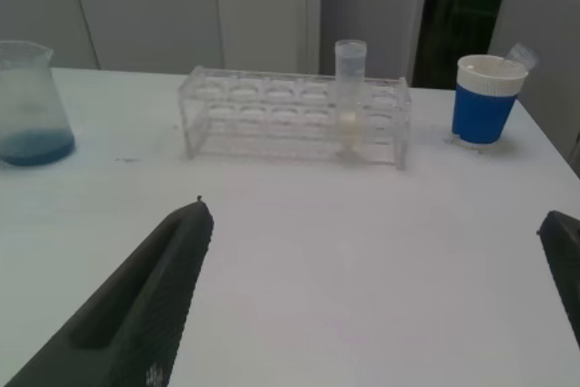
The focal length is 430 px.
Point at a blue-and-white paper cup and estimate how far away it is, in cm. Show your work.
Location: (490, 81)
Edges: (485, 144), (493, 56)
Size in pixels = sqrt((493 - 485)^2 + (144 - 56)^2) = 88 px
Physical size ≈ 10.2 cm
Depth = focal length * physical size / size in pixels = 430 * 10.2 / 88 = 49.8 cm
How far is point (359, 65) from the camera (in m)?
0.441
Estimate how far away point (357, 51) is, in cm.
43.4
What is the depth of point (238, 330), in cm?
30.3
